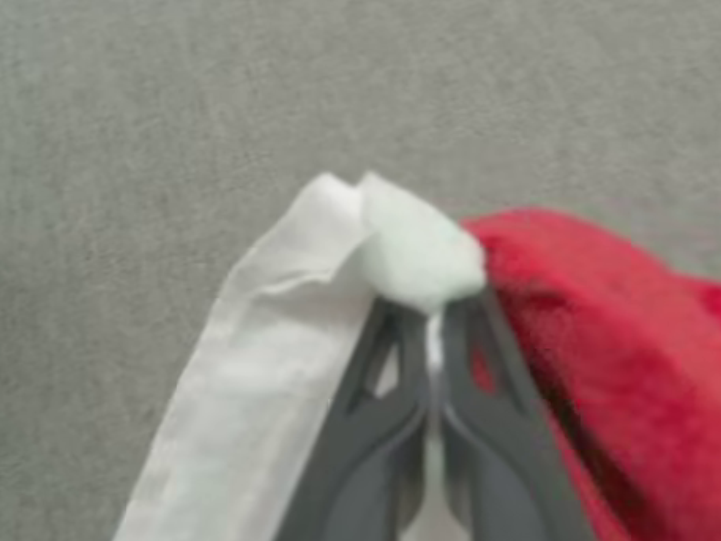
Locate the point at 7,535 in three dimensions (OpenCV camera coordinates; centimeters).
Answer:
(-8.8, 6.6, 19.8)

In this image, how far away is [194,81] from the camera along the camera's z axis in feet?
0.83

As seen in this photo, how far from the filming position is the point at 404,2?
0.875ft

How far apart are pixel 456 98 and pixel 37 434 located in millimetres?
157

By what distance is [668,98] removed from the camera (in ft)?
0.82

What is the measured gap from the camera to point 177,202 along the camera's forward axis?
0.764ft

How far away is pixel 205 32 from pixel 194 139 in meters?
0.04

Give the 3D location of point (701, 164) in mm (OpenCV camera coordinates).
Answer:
(108, -34, 236)

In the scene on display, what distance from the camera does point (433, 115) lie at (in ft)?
0.80

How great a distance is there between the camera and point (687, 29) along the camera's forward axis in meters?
0.26

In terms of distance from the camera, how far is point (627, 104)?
24.7 cm

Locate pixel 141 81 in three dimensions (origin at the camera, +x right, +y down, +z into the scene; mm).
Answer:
(-71, -62, 255)

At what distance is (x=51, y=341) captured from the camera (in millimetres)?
218

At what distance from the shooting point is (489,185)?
0.23m
